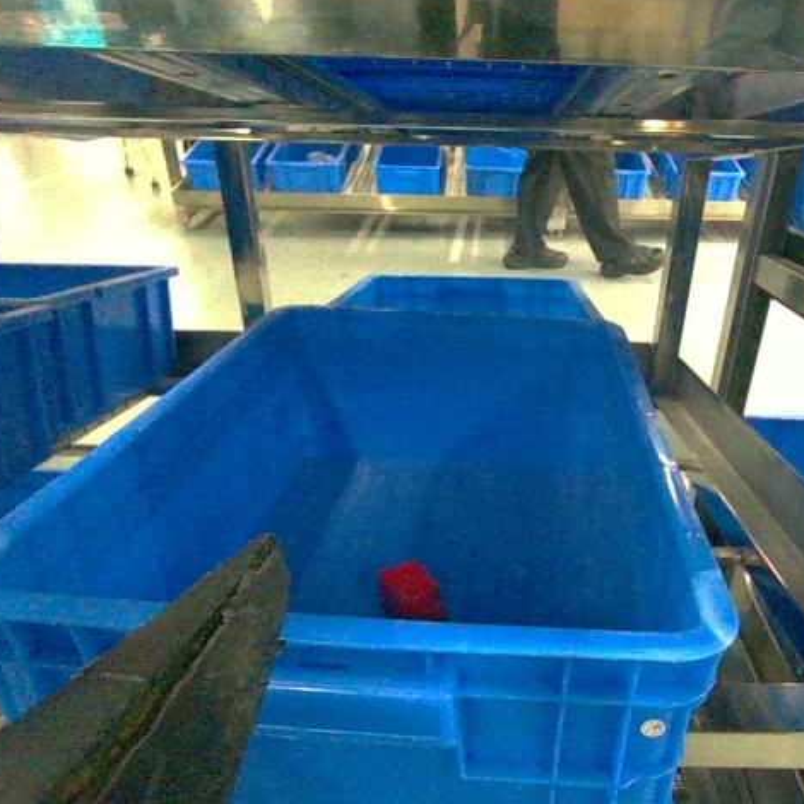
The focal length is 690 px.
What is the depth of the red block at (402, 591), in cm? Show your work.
Actual span ≈ 4.3 cm
Edges: (380, 591), (438, 591)
Span in the image = 438 - 380 = 58 px
Distance from the camera = focal length * actual span / span in the image = 690 * 4.3 / 58 = 51.2 cm
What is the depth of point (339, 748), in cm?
28.4
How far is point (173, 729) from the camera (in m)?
0.072
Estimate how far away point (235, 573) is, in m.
0.087
